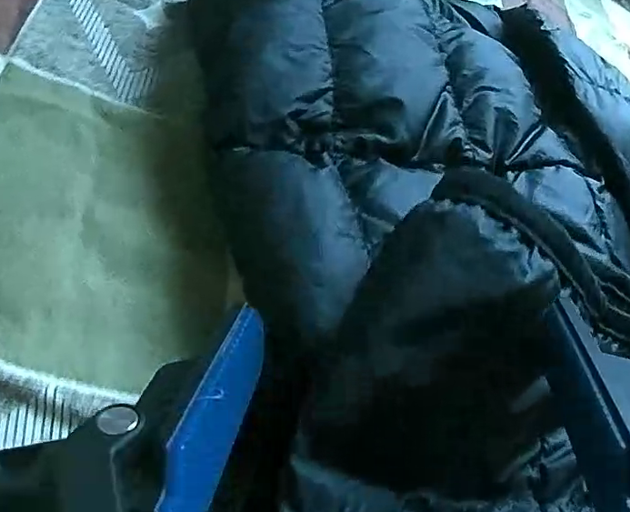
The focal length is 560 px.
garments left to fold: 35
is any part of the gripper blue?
Yes, the gripper has blue parts.

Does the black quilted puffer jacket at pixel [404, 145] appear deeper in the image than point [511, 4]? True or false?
false

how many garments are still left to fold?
35 garments

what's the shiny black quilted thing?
It's a puffer jacket.

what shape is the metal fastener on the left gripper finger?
It's round.

